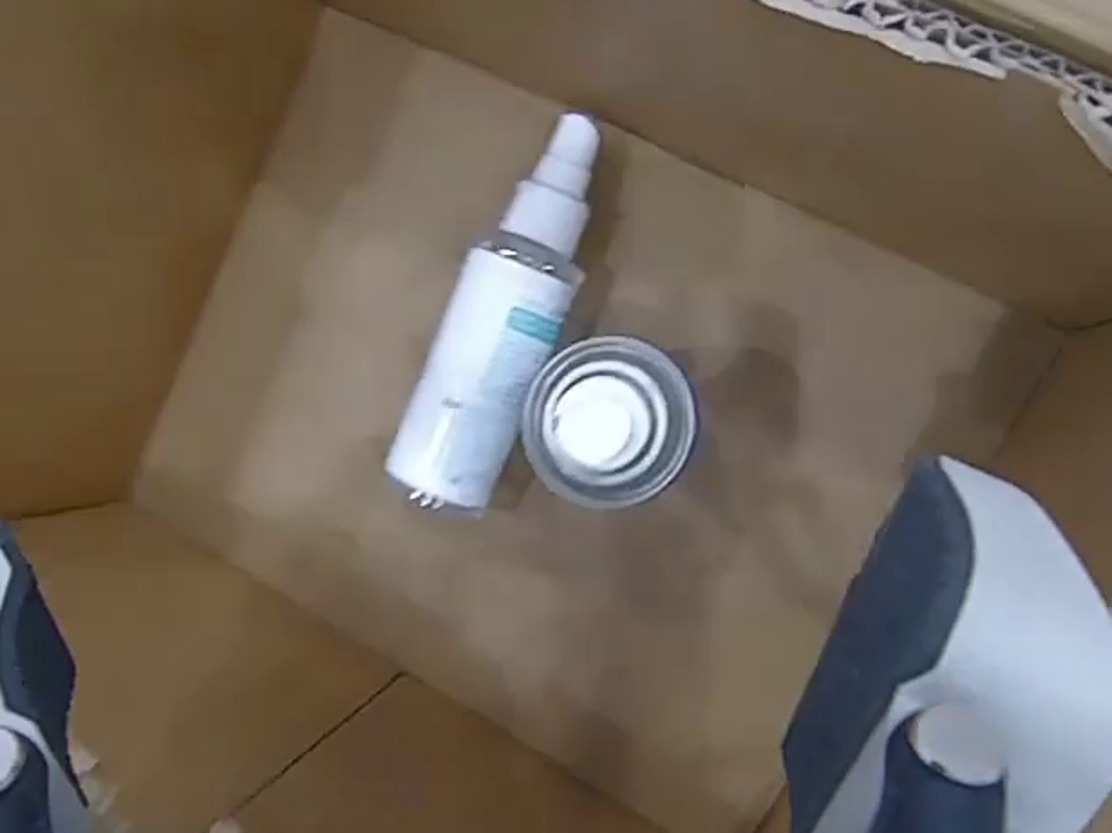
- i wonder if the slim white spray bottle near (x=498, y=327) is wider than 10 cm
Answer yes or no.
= no
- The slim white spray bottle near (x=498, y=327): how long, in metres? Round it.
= 0.15
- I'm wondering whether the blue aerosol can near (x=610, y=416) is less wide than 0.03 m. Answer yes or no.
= no
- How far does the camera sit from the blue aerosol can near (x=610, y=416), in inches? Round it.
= 11
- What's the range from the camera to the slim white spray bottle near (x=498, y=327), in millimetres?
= 292
